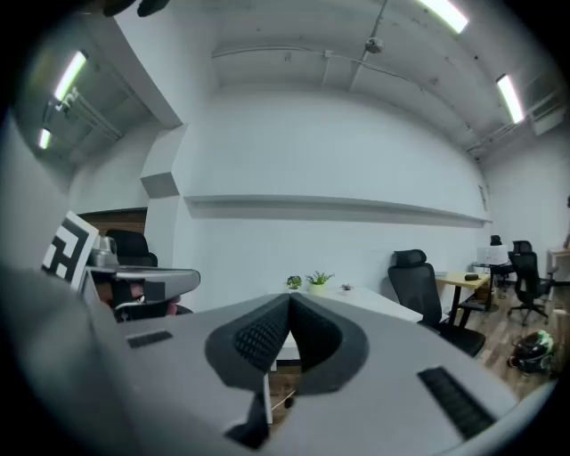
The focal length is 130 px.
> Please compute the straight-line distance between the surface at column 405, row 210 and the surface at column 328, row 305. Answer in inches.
That's roughly 65.7 inches.
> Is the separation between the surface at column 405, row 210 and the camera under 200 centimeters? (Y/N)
Y
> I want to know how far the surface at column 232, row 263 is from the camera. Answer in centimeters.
It's about 102.5 centimeters away.
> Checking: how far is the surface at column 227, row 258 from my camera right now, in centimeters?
102.8 centimeters from the camera.
